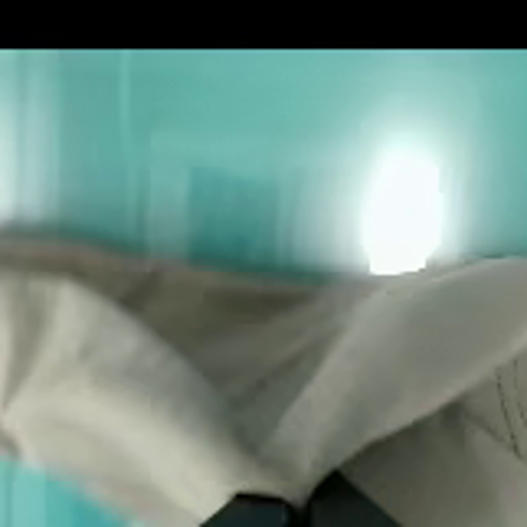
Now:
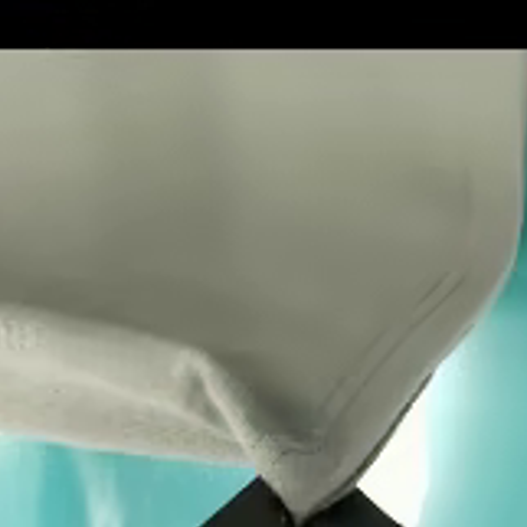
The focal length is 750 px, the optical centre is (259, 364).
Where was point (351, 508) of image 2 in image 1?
on the gripper
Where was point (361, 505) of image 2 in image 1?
on the gripper
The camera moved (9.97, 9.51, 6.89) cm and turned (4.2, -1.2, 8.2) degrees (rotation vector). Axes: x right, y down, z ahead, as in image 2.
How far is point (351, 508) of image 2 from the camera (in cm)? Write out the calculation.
In image 1: it moves with the camera, so can't triangulate
Estimated depth ≈ 13.3 cm
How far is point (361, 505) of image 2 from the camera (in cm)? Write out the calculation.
In image 1: it moves with the camera, so can't triangulate
Estimated depth ≈ 13.4 cm
